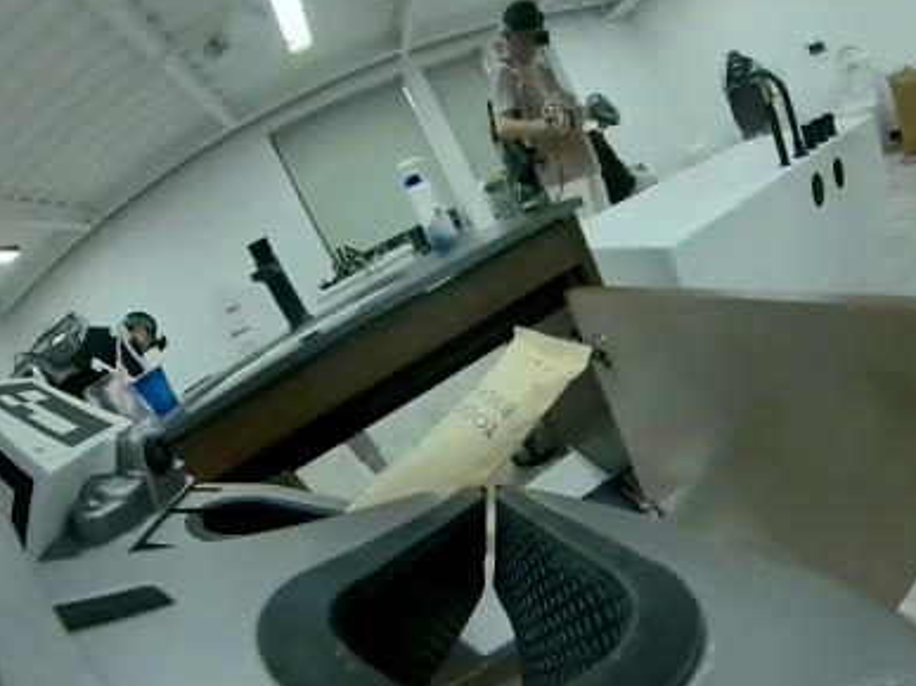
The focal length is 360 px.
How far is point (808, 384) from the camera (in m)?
0.190
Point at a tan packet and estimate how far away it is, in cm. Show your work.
Location: (479, 434)
Edge pixels: (451, 412), (503, 461)
Apparent size = √((503 − 451)² + (461 − 412)²) = 71 px
Physical size ≈ 3.1 cm
Depth = focal length × physical size ÷ apparent size = 360 × 3.1 ÷ 71 = 15.7 cm
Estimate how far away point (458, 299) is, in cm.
34.4
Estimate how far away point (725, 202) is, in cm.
78.6
